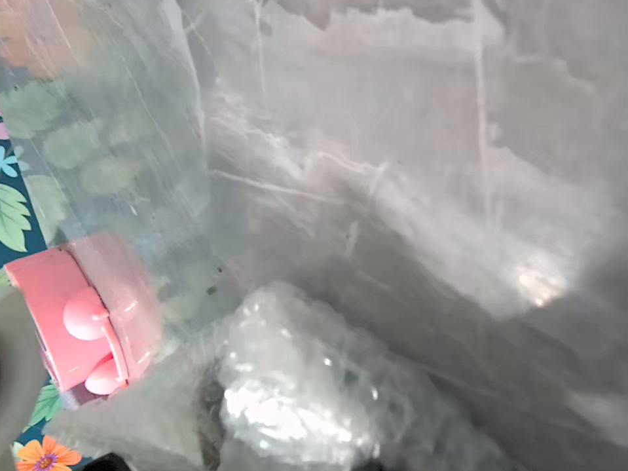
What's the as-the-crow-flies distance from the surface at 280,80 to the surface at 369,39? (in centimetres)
2.8 cm.
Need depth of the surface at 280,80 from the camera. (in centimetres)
10.1 cm.
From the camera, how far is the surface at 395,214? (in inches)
3.5 in.
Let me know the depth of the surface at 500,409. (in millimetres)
84 mm.
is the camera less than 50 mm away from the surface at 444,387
No.
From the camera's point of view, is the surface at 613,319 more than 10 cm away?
No.
